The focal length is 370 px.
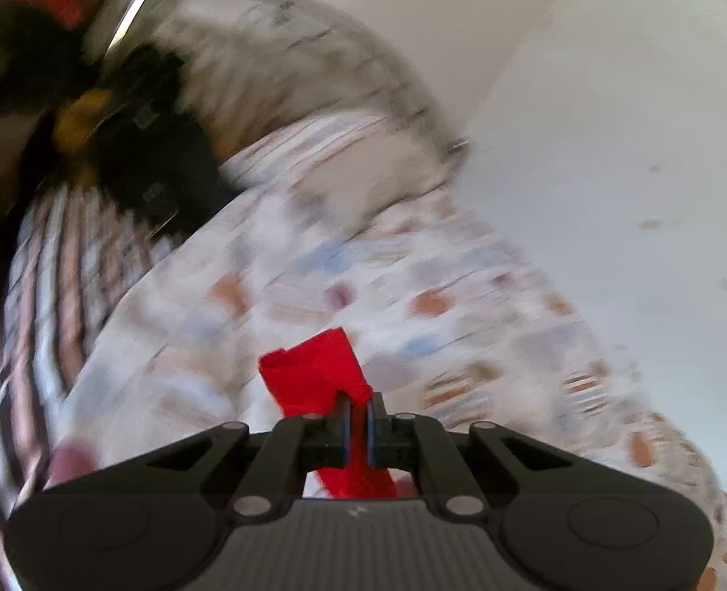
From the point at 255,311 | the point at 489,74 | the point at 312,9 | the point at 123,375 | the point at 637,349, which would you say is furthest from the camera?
the point at 489,74

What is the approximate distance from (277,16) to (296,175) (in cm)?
69.8

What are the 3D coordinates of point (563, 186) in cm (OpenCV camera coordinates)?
(86.0, -47.8, 134.2)

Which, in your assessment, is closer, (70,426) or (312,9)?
(70,426)

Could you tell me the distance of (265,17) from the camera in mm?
811

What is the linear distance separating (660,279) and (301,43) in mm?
1518

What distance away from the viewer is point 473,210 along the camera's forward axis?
162.2cm

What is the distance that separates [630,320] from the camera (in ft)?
3.678

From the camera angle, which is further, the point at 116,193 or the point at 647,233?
the point at 647,233

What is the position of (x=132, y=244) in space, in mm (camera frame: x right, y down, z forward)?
(-327, -76, 438)

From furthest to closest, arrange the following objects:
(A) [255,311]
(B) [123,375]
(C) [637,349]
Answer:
(C) [637,349] > (A) [255,311] > (B) [123,375]

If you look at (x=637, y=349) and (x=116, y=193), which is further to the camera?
(x=637, y=349)

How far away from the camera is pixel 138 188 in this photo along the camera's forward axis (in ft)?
1.652

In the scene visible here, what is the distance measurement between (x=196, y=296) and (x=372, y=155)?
0.426m

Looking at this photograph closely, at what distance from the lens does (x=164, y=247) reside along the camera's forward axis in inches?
19.16

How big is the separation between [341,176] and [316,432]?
552mm

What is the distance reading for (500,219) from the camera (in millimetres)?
1530

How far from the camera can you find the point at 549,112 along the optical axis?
1.379 meters

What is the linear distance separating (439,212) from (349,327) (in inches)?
13.60

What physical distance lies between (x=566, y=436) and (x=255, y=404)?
0.382m

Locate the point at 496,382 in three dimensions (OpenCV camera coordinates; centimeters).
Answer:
(15.4, 9.8, 39.0)

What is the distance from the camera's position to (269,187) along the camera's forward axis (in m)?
0.574

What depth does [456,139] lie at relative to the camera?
1.641 m
